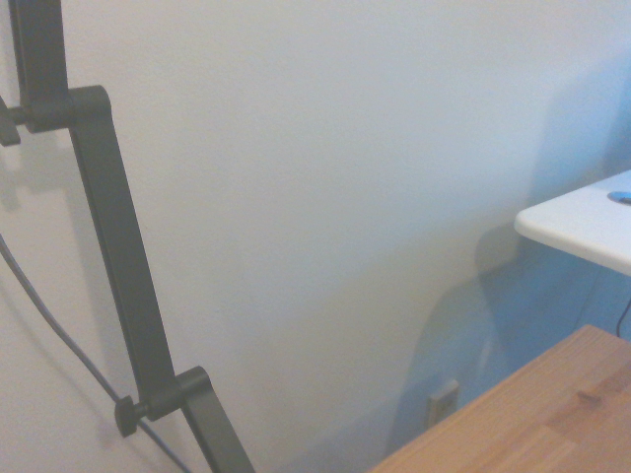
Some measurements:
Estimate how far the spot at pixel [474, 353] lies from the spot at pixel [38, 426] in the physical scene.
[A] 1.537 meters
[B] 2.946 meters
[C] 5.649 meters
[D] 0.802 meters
D
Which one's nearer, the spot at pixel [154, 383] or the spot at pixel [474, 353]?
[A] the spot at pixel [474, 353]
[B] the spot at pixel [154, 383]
B
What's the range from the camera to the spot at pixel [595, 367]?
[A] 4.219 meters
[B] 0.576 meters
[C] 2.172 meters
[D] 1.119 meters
B
